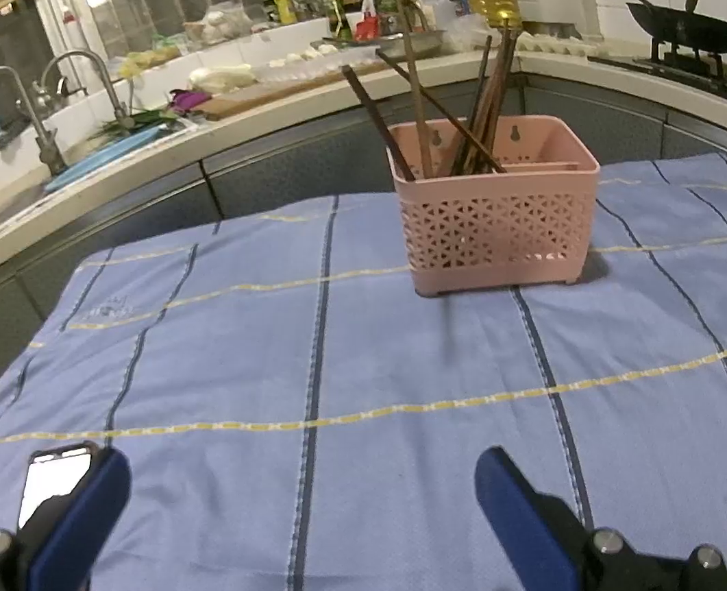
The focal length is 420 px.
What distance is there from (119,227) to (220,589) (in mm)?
601

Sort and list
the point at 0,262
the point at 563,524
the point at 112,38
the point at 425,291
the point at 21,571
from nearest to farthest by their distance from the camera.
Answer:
the point at 21,571, the point at 563,524, the point at 425,291, the point at 0,262, the point at 112,38

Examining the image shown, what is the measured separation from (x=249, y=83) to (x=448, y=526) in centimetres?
101.3

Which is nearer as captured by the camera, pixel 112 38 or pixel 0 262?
pixel 0 262

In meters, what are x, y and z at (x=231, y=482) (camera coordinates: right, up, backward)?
(-0.080, -0.115, -0.234)

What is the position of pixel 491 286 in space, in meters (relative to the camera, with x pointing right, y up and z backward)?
(0.107, 0.009, -0.342)

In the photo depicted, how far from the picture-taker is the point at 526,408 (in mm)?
251

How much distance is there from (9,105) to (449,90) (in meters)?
1.133

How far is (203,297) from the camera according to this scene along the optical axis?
391 mm

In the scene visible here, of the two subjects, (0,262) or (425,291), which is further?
(0,262)

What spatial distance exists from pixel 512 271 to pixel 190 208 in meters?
0.534

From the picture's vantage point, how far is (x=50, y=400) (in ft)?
0.990

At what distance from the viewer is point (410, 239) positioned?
319 millimetres

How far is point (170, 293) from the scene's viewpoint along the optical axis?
16.10 inches

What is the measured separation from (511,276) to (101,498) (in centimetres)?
32.3

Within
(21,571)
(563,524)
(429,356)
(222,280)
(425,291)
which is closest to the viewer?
(21,571)

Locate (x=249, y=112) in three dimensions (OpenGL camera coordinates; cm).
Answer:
(-18.6, 32.1, -66.7)

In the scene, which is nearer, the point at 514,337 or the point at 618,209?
the point at 514,337

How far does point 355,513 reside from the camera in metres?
0.212

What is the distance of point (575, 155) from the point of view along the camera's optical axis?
0.313m

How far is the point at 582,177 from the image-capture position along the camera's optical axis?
0.277 metres

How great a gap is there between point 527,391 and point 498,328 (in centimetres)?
6.1

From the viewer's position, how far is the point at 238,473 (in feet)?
0.784
